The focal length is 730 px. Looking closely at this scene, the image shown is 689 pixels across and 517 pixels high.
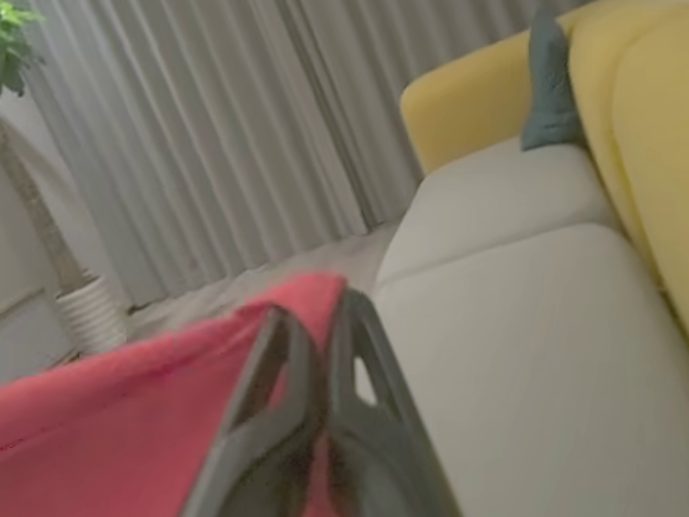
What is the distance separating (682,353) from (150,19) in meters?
3.506

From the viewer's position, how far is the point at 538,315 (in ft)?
3.762

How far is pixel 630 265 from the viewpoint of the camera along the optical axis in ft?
4.149

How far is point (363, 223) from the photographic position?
151.32 inches

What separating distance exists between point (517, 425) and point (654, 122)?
16.15 inches

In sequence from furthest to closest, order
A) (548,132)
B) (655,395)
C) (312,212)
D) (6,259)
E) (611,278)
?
(312,212) > (6,259) > (548,132) > (611,278) > (655,395)

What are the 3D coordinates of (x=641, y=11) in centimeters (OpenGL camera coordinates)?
(66.3, 55.6, -163.9)

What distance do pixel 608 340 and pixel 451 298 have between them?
1.233ft

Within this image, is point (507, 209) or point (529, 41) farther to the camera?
point (529, 41)

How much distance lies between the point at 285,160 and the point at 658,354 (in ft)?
10.159

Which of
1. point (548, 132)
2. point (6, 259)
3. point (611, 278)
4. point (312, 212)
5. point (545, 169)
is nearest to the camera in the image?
point (611, 278)

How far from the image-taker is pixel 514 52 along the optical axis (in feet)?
8.539

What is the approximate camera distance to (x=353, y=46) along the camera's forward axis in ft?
11.986

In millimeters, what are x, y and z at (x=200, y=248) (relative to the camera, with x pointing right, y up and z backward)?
(-837, 57, -4159)

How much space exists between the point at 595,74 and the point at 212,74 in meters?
2.659

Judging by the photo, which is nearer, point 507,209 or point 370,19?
point 507,209

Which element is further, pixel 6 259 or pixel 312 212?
pixel 312 212

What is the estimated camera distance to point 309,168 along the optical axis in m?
3.862

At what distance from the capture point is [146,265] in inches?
167.79

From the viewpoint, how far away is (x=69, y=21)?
3908 mm

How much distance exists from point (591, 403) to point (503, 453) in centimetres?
12.9

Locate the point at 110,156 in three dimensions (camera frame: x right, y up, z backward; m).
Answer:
(-1.345, 0.589, -4.106)

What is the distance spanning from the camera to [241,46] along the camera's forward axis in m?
3.748
